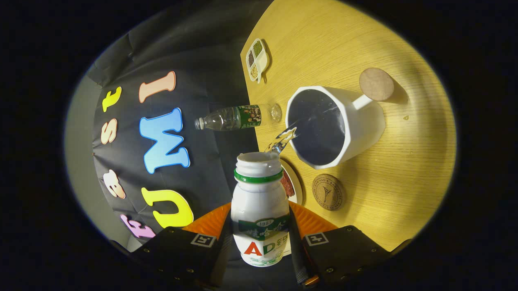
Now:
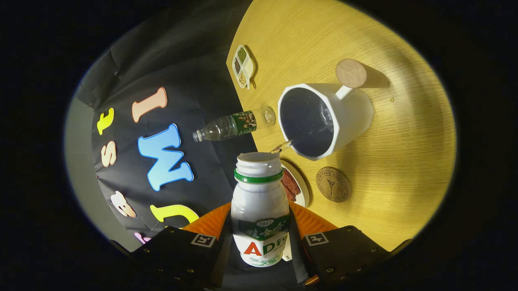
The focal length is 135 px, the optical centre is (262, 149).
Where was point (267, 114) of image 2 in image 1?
[274, 110]
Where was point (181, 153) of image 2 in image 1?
[181, 138]
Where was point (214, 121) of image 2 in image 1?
[219, 110]
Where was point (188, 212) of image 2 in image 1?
[178, 198]
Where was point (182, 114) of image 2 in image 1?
[188, 99]
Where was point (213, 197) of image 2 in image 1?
[206, 185]
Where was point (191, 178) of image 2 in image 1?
[187, 164]
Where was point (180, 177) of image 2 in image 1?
[176, 162]
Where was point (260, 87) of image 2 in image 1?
[271, 83]
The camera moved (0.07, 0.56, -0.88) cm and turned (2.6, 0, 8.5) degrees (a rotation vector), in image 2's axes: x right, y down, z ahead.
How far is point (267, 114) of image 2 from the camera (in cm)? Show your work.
In image 1: (274, 110)
Lens distortion: too large to triangulate
Depth by eye ≈ 34.7 cm
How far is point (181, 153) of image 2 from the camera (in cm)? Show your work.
In image 1: (181, 138)
Lens distortion: too large to triangulate
Depth by eye ≈ 62.4 cm
